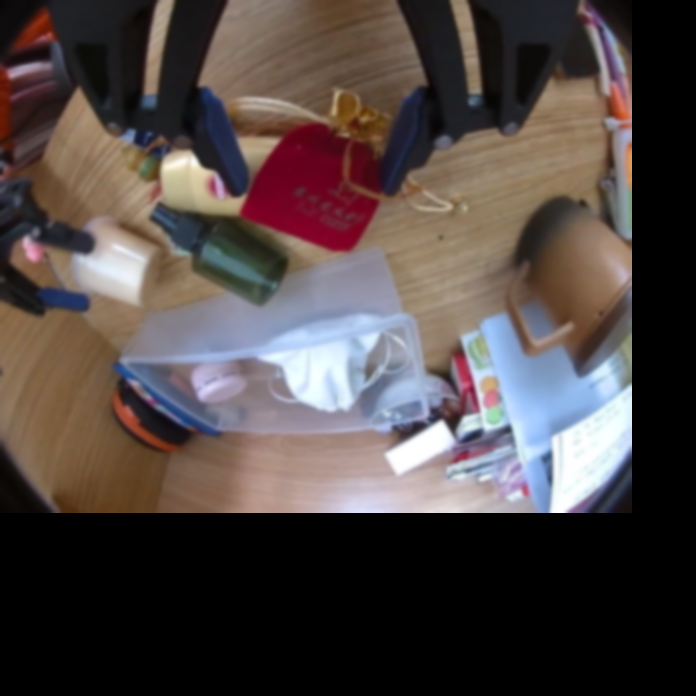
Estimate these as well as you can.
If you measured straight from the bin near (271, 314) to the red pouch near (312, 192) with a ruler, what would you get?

0.078 meters

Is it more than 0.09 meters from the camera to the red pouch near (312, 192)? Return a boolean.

True

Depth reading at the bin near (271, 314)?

0.151 meters

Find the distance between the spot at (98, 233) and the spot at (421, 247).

0.245 meters

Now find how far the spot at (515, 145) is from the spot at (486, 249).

0.083 meters

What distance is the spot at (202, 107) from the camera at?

0.060 meters

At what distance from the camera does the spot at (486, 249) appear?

0.161 meters

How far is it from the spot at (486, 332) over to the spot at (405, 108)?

0.228 meters

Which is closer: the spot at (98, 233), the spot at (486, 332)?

The spot at (98, 233)

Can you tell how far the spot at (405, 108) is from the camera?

0.070 meters

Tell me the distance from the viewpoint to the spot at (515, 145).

0.114 meters

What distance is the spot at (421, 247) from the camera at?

0.166 meters

